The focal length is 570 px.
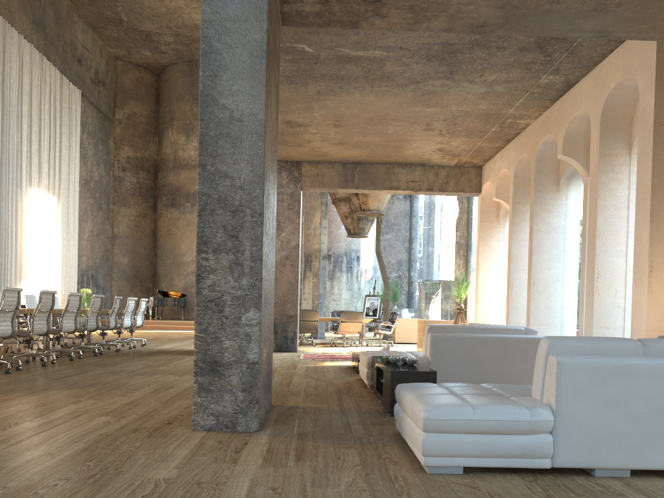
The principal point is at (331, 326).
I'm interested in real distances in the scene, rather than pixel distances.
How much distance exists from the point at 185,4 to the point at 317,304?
39.1 feet

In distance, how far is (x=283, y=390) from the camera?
589 centimetres

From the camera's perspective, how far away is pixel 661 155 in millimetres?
5639

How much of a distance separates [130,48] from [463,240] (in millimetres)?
16950

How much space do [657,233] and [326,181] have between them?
6.99 metres

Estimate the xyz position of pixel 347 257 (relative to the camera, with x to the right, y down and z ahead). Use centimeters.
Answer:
(67, -300, 2500)

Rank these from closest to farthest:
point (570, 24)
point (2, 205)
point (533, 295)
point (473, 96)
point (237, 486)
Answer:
point (237, 486), point (570, 24), point (473, 96), point (533, 295), point (2, 205)

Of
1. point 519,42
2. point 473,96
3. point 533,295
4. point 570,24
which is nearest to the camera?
point 570,24

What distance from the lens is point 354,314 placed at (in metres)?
13.7

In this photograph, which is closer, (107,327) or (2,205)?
(107,327)

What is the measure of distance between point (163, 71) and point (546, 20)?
2458cm

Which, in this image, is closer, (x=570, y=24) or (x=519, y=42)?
(x=570, y=24)

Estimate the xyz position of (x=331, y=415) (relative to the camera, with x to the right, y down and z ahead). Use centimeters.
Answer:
(-1, 71, 453)

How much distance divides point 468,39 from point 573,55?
132cm

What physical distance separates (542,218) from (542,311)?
4.69 ft

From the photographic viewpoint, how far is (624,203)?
6743 mm

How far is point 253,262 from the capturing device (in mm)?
3816

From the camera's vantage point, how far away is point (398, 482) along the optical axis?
9.05 ft

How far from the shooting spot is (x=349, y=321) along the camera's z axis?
13.7 meters

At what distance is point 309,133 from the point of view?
968 cm

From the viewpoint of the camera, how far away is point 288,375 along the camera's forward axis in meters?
7.28

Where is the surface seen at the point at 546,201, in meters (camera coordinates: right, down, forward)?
(3.28, -1.90, 8.73)
